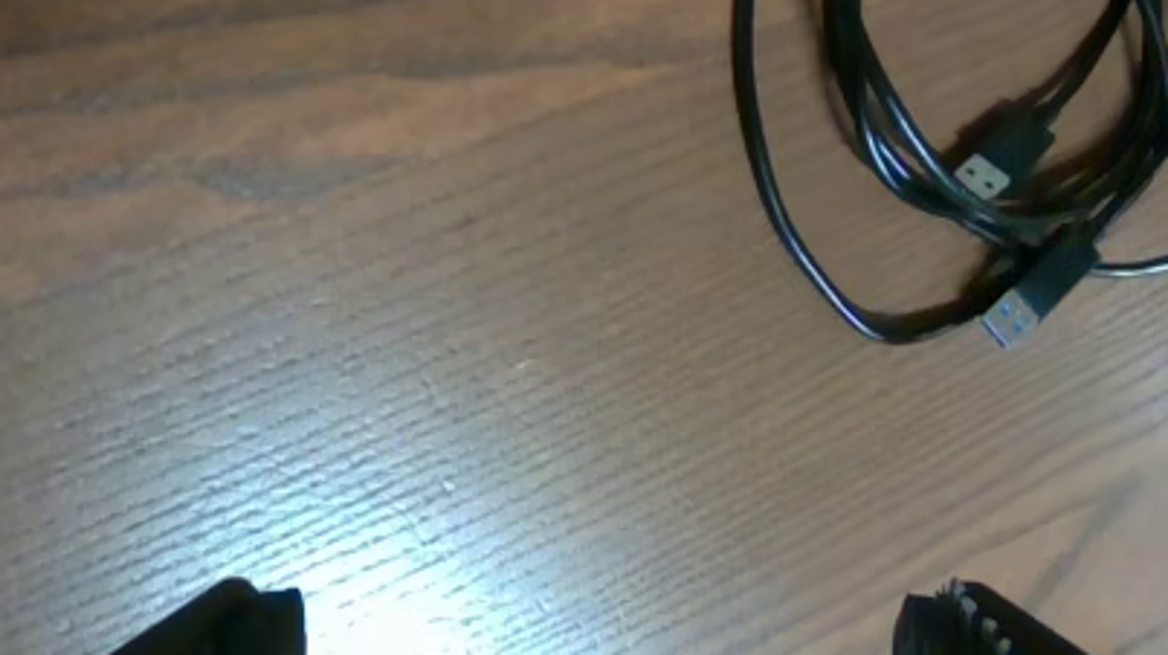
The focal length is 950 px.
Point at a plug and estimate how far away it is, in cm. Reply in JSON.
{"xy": [1065, 259], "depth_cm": 26.9}
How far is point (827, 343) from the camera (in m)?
0.255
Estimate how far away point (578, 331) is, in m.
0.223
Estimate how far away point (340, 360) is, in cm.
20.1
